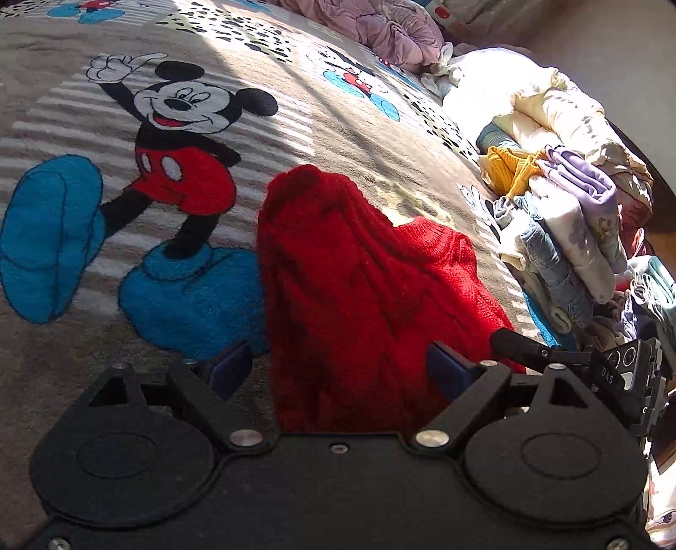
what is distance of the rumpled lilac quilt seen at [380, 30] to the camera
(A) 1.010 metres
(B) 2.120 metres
(A) 1.010 metres
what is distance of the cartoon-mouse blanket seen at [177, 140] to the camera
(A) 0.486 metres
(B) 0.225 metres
(B) 0.225 metres
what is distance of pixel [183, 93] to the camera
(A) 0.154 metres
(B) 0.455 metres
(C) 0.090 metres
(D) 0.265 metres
(D) 0.265 metres
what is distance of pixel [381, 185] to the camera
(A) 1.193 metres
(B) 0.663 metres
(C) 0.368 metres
(C) 0.368 metres
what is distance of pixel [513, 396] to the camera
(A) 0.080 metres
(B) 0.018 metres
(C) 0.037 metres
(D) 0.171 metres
(A) 0.080 metres
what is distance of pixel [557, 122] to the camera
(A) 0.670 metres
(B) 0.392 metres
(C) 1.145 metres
(A) 0.670 metres
